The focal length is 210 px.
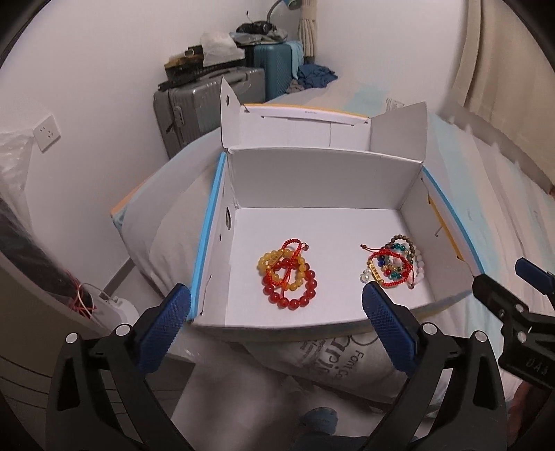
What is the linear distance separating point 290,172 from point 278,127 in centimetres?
22.9

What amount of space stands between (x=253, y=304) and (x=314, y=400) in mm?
609

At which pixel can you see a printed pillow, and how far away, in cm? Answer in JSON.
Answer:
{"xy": [330, 361], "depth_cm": 25.4}

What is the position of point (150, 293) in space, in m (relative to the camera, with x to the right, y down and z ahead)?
(-0.573, 0.298, 0.823)

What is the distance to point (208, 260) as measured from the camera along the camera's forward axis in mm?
194

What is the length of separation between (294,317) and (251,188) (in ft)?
0.679

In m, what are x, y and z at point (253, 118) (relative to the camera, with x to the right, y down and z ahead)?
(-0.055, -0.267, 0.470)

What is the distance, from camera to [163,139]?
772mm

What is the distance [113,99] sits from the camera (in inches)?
19.21

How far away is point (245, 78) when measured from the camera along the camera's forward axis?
0.709 metres

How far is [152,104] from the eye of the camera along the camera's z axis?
651 millimetres

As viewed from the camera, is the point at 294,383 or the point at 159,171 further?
the point at 294,383

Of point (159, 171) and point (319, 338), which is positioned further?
point (159, 171)

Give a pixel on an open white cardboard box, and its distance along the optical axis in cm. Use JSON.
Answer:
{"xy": [312, 173], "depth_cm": 32.1}

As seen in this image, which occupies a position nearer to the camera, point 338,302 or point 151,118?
point 338,302

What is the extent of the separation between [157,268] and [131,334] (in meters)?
0.327

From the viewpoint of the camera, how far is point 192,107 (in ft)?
1.900

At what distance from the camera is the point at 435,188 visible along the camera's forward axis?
0.269 meters

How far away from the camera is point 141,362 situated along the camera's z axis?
5.4 centimetres
